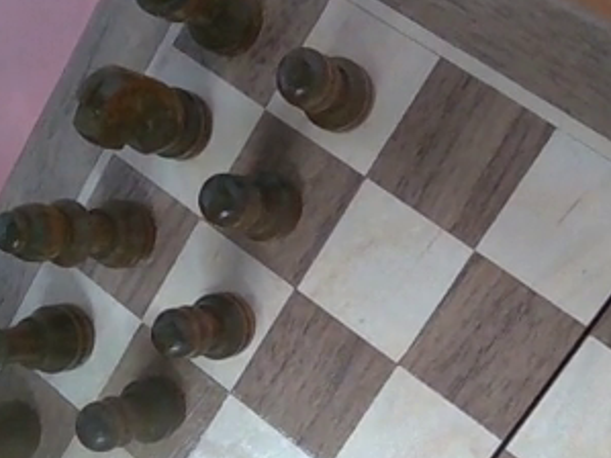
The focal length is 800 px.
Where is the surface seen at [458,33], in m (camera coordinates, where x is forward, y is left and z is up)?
(0.174, -0.033, 0.042)

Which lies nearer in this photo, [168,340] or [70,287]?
[168,340]

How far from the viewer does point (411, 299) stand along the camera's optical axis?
0.578ft

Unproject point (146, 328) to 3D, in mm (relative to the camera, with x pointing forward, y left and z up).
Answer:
(202, 40, -25)

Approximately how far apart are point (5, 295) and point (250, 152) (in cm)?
8.1

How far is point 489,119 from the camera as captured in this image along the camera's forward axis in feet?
0.560

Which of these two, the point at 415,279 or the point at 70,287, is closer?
the point at 415,279

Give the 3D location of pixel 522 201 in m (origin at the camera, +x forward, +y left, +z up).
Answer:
(0.168, -0.046, 0.006)

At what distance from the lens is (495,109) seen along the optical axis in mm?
170

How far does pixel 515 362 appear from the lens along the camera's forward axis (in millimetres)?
167

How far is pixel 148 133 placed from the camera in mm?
177

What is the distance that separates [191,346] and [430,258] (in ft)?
0.180

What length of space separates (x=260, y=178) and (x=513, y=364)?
69mm

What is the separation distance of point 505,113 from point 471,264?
33 millimetres

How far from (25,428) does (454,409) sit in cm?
11.4

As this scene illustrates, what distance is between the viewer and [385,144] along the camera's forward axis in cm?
17.9

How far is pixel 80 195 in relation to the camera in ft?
0.689

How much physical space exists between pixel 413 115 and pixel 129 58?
0.246ft

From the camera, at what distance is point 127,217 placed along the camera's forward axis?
0.195 m

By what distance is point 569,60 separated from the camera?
165 mm
